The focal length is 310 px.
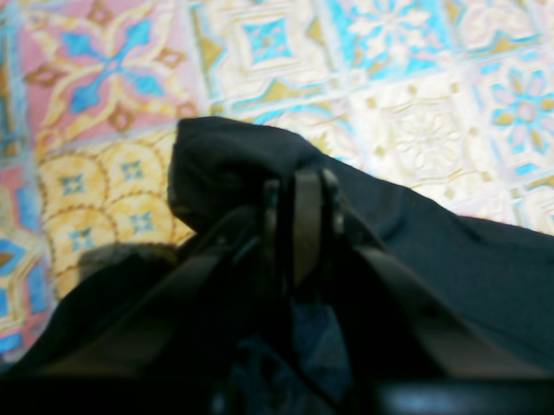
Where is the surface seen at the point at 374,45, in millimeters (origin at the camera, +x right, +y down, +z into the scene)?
(66, -109, 207)

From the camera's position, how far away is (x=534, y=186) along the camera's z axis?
20.4cm

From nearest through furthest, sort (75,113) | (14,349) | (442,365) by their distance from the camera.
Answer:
(442,365) → (14,349) → (75,113)

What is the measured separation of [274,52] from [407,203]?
0.123 m

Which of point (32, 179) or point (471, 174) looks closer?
point (32, 179)

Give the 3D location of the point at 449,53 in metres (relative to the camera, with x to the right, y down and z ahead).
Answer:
(0.123, -0.110, 0.215)

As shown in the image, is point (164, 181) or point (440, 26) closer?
point (164, 181)

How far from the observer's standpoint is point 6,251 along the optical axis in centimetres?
15.6

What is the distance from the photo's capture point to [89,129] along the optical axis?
17.2cm

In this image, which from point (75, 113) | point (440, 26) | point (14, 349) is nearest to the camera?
point (14, 349)

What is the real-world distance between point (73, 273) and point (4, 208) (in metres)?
0.046

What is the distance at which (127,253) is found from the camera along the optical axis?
162 mm

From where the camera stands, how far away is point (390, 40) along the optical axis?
210 millimetres

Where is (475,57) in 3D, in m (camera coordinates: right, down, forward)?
(0.145, -0.110, 0.218)

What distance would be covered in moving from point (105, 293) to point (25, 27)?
0.151 m

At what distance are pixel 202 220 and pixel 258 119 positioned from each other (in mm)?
69

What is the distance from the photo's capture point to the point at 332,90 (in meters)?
0.196

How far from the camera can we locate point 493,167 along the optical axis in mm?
202

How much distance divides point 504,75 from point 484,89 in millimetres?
24

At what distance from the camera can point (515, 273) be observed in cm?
17.7

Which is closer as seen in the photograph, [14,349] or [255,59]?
[14,349]

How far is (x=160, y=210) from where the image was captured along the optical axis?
0.551ft

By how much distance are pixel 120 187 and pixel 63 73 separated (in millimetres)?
70
